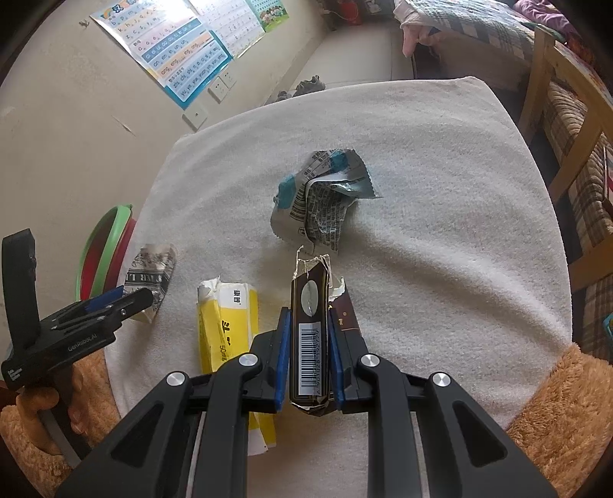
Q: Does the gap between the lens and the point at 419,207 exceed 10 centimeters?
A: Yep
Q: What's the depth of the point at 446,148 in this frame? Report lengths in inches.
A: Maybe 6.6 inches.
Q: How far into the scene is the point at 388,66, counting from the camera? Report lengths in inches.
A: Somewhere near 35.8 inches.
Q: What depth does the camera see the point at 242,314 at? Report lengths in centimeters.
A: The point at 242,314 sits about 14.4 centimeters away.
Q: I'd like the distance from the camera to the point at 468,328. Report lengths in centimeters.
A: The point at 468,328 sits about 12.1 centimeters away.
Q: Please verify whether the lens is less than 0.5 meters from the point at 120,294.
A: Yep
